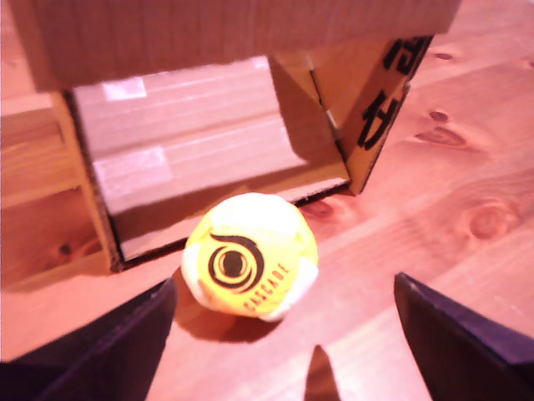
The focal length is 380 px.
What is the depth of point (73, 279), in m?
0.176
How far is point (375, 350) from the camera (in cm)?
17.3
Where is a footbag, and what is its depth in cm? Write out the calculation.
Location: (248, 256)
Edges: (188, 241), (317, 267)
Size in pixels = sqrt((317 - 188)**2 + (267 - 241)**2) = 132 px
Physical size ~ 5.4 cm
Depth = focal length * physical size / size in pixels = 380 * 5.4 / 132 = 15.5 cm
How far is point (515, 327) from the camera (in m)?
0.189
